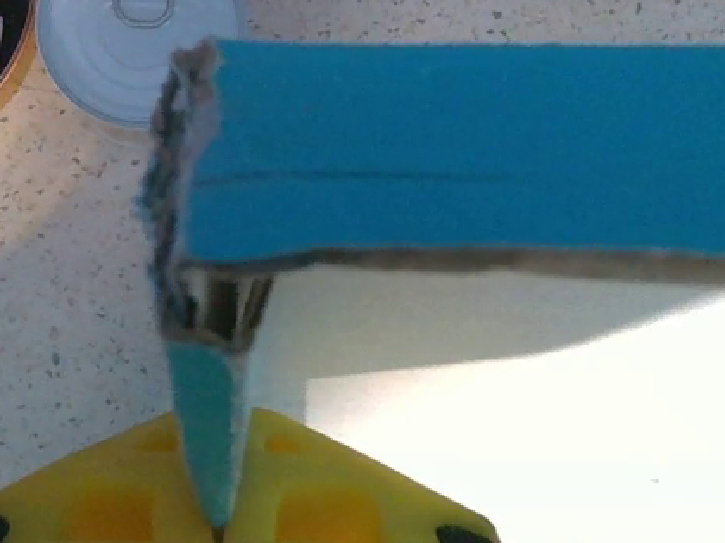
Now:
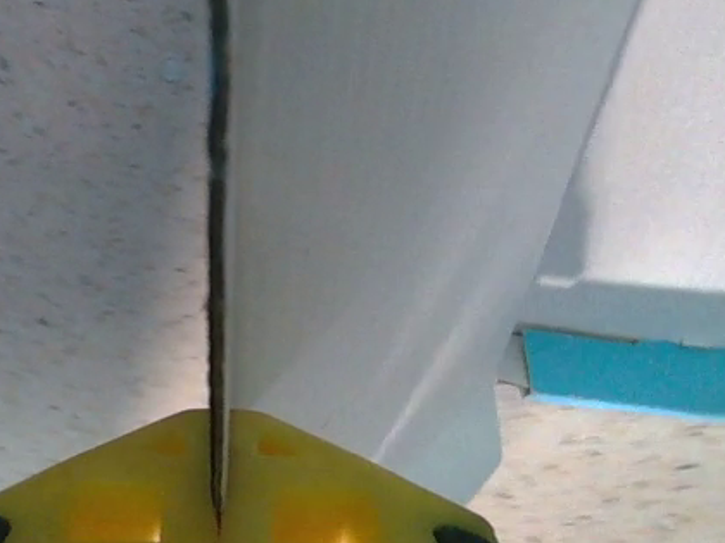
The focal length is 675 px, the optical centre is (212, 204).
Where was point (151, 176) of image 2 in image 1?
hidden
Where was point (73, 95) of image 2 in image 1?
[112, 395]
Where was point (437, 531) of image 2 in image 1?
on the gripper
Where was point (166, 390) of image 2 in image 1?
out of view
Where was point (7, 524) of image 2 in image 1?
on the gripper
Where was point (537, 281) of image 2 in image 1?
out of view
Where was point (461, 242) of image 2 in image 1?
out of view
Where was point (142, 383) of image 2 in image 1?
out of view
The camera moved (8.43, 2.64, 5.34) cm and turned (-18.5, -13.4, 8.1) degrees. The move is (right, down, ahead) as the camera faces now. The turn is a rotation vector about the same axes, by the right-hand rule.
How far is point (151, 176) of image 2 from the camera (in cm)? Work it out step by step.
In image 1: hidden, so can't triangulate
Estimated depth ≈ 25.5 cm
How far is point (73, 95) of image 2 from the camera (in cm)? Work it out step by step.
In image 1: (112, 395)
Lens distortion: small
Without the rotation = (112, 395) rotated by (18.5, 13.4, -8.1) degrees = (284, 172)
Disparity in x = 284 - 73 = 211 px
Pixels from centre = 284 - 212 = 72 px
Depth = (focal length · move right - pixels from centre · move ahead) / disparity = (675 · 8.43 - 72 · 5.34) / 211 = (5690.25 - 384.48) / 211 = 5305.77 / 211 = 25.1 cm
